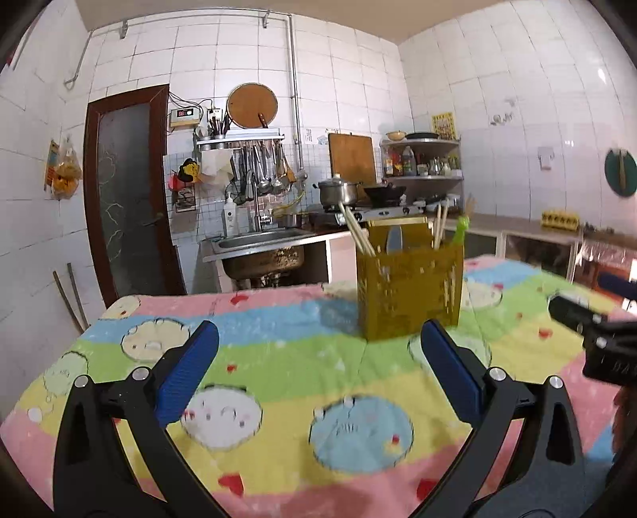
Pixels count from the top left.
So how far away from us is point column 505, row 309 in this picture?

0.33 meters

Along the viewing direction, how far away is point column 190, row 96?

1.25 meters

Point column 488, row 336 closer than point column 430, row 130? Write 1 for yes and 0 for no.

1

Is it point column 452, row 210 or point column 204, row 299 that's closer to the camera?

point column 204, row 299

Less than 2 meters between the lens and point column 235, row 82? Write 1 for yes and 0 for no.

1

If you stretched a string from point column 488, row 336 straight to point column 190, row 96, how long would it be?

1.90 meters

